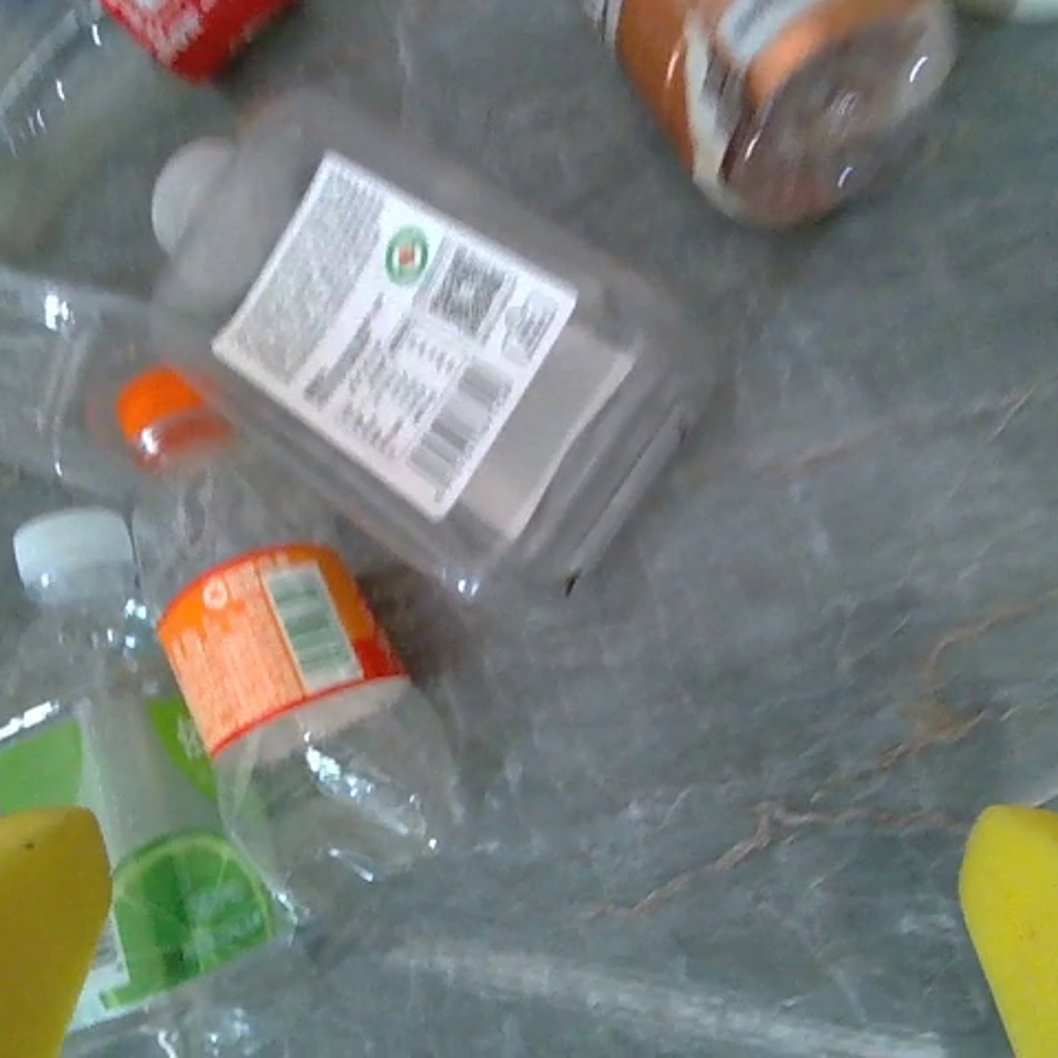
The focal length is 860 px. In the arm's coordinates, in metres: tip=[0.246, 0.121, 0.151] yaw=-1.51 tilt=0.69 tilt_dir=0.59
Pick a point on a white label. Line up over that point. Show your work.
White label: pixel (435, 364)
Where the gripper would land: (740, 721)
Gap right in the image: about -0.060 m
Gap up in the image: about 0.086 m
Image right, in the arm's axes = (cos(yaw), sin(yaw)) = (cos(-1.51), sin(-1.51)) = (0.061, -0.998)
Image up, in the arm's axes = (-sin(yaw), cos(yaw)) = (0.998, 0.061)
Move = gap right * image right + gap up * image up = -0.060 * (0.061, -0.998) + 0.086 * (0.998, 0.061) = (0.082, 0.065) m
Target = tip + move = (0.246, 0.121) + (0.082, 0.065) = (0.328, 0.186) m
Distance to move = sqrt(0.082^2 + 0.065^2) = 0.105 m
Lined up already (within 0.02 m)? 0.105 >= 0.02, so no
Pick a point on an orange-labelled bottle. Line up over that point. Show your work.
Orange-labelled bottle: pixel (292, 684)
Where the gripper would land: (740, 721)
Gap right in the image: about -0.098 m
Gap up in the image: about 0.010 m
Image right, in the arm's axes = (cos(yaw), sin(yaw)) = (cos(-1.51), sin(-1.51)) = (0.061, -0.998)
Image up, in the arm's axes = (-sin(yaw), cos(yaw)) = (0.998, 0.061)
Move = gap right * image right + gap up * image up = -0.098 * (0.061, -0.998) + 0.010 * (0.998, 0.061) = (0.004, 0.098) m
Target = tip + move = (0.246, 0.121) + (0.004, 0.098) = (0.250, 0.219) m
Distance to move = sqrt(0.004^2 + 0.098^2) = 0.098 m
Lined up already (within 0.02 m)? 0.098 >= 0.02, so no
